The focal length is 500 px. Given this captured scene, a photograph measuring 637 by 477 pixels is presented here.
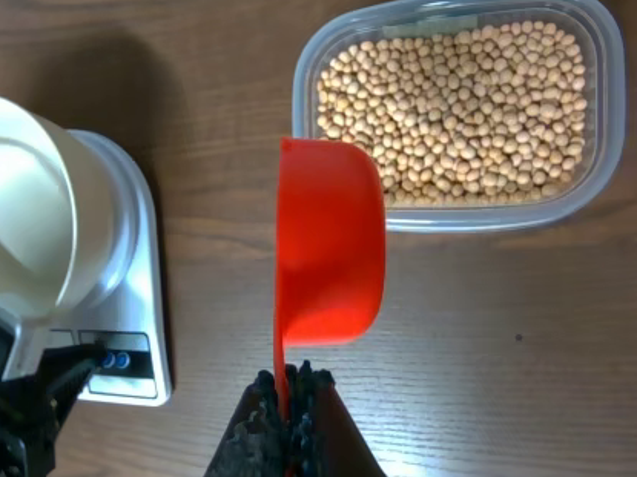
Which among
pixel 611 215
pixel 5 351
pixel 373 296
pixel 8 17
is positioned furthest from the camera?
pixel 8 17

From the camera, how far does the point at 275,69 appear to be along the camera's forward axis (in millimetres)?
355

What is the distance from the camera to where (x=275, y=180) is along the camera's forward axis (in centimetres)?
35.9

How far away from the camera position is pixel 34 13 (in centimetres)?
40.7

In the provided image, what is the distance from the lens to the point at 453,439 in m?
0.339

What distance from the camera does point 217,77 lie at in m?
0.367

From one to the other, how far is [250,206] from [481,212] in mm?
170

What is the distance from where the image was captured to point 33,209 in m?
0.376

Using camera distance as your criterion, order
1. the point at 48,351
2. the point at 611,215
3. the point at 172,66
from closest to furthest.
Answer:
the point at 611,215 < the point at 48,351 < the point at 172,66

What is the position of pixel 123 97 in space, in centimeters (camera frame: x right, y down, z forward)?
(-15.7, -11.4, 38.8)

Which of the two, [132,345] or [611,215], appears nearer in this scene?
[611,215]

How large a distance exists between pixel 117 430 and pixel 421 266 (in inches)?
11.35

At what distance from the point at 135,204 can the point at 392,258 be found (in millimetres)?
192

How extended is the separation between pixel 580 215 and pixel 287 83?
8.16 inches

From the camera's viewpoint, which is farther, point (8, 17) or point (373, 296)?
point (8, 17)

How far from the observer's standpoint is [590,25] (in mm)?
245

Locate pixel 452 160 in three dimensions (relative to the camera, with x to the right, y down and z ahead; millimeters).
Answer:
(71, -42, 277)

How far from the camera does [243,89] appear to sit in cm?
36.2

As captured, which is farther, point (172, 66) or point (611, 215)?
point (172, 66)

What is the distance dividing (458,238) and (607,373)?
11.8 centimetres

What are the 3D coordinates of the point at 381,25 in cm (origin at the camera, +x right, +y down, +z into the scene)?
(3.3, -11.5, 27.0)

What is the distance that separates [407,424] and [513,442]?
6.6 centimetres

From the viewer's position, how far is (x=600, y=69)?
0.806 ft
